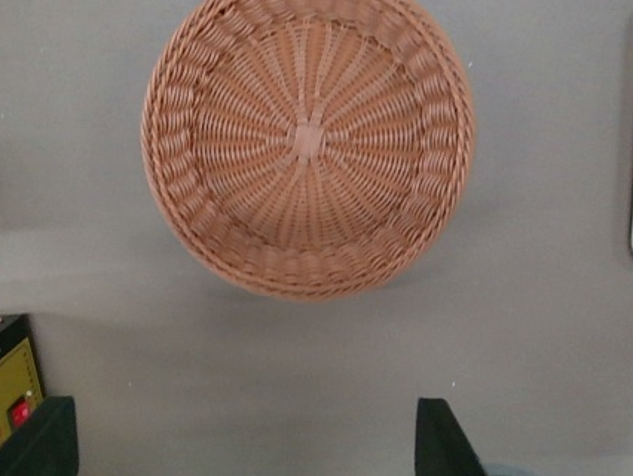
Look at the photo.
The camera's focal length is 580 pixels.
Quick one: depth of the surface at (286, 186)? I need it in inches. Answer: 21.9 in
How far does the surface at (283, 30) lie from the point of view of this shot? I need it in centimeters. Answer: 52.3 cm
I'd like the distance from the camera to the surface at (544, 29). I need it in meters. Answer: 0.534 m
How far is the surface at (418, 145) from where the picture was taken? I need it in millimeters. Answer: 548 mm
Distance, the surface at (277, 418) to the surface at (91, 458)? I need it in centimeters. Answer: 21.8 cm
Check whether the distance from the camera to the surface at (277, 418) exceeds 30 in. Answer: no
